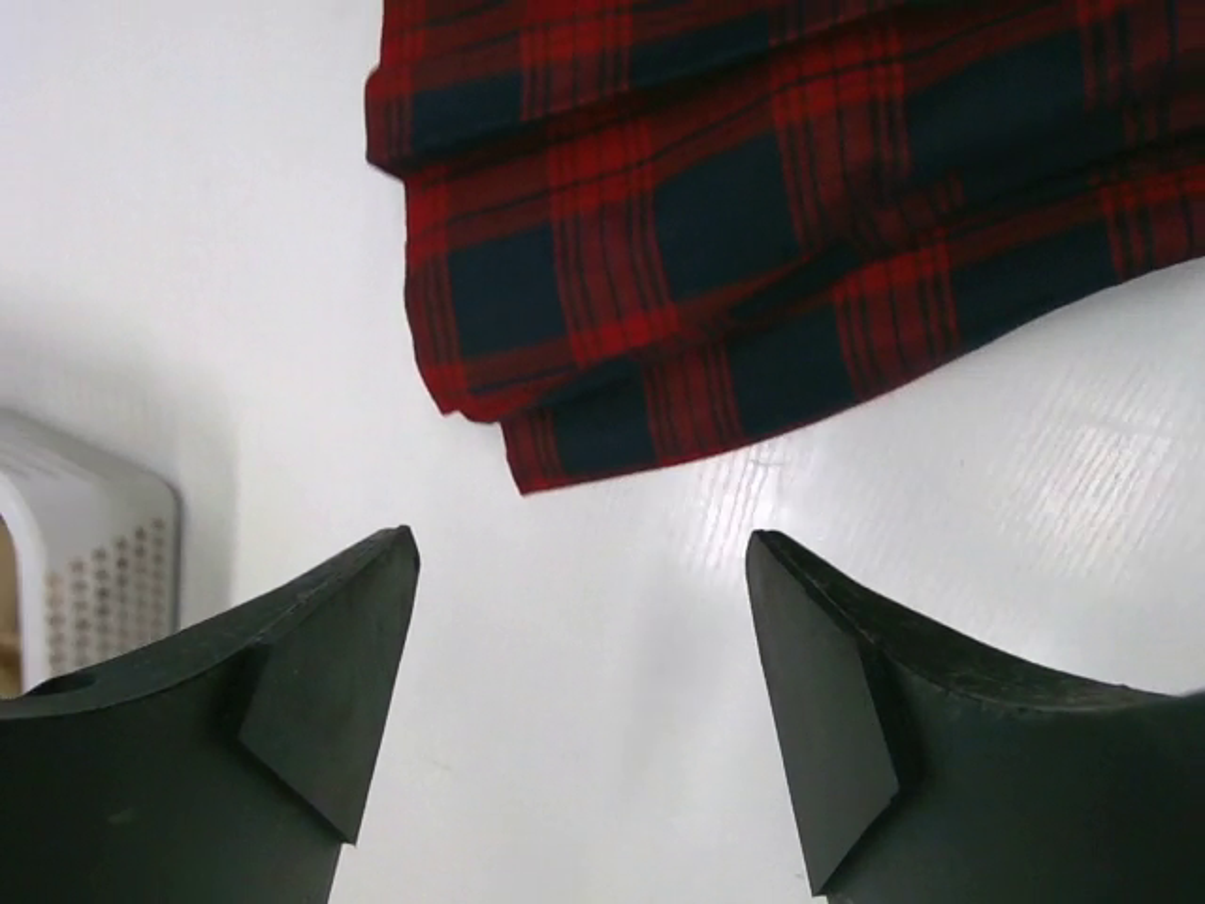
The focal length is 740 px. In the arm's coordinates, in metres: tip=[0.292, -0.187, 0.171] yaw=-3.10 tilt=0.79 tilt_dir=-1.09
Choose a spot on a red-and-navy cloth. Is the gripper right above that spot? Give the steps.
Red-and-navy cloth: pixel (705, 225)
Where the gripper would land: (751, 434)
Error right in the picture ~ -0.011 m
Error up in the picture ~ 0.077 m
Picture right, in the arm's axes = (cos(yaw), sin(yaw)) = (cos(-3.10), sin(-3.10)) = (-0.999, -0.042)
Picture up, in the arm's axes = (-sin(yaw), cos(yaw)) = (0.042, -0.999)
Move = error right * picture right + error up * picture up = -0.011 * (-0.999, -0.042) + 0.077 * (0.042, -0.999) = (0.014, -0.076) m
Target = tip + move = (0.292, -0.187) + (0.014, -0.076) = (0.306, -0.263) m
Distance to move = sqrt(0.014**2 + (-0.076)**2) = 0.077 m
Lined up (within 0.02 m)? 0.077 >= 0.02, so no
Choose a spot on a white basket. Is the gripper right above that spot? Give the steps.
White basket: pixel (89, 518)
Where the gripper would land: (751, 434)
Error right in the picture ~ -0.299 m
Error up in the picture ~ -0.046 m
Picture right, in the arm's axes = (cos(yaw), sin(yaw)) = (cos(-3.10), sin(-3.10)) = (-0.999, -0.042)
Picture up, in the arm's axes = (-sin(yaw), cos(yaw)) = (0.042, -0.999)
Move = error right * picture right + error up * picture up = -0.299 * (-0.999, -0.042) + (-0.046) * (0.042, -0.999) = (0.297, 0.059) m
Target = tip + move = (0.292, -0.187) + (0.297, 0.059) = (0.589, -0.128) m
Distance to move = sqrt(0.297**2 + 0.059**2) = 0.303 m
Lined up (within 0.02 m)? 0.303 >= 0.02, so no
